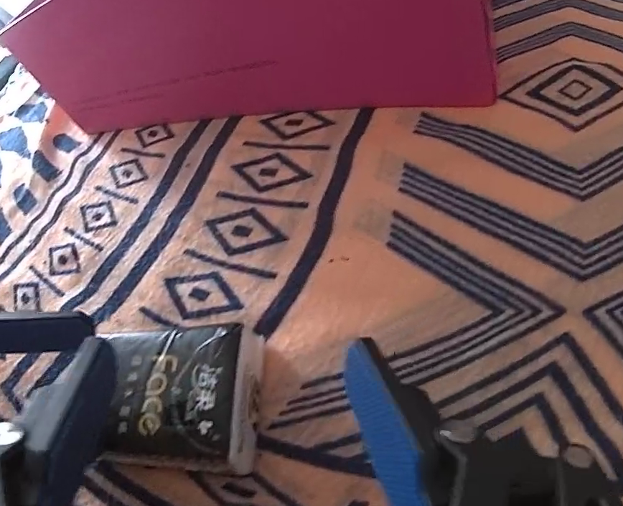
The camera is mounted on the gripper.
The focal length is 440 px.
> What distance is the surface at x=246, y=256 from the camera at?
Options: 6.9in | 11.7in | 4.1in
6.9in
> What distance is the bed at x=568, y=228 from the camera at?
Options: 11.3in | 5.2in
5.2in
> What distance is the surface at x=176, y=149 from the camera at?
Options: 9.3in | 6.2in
9.3in
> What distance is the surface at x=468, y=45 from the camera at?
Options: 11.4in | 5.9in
5.9in
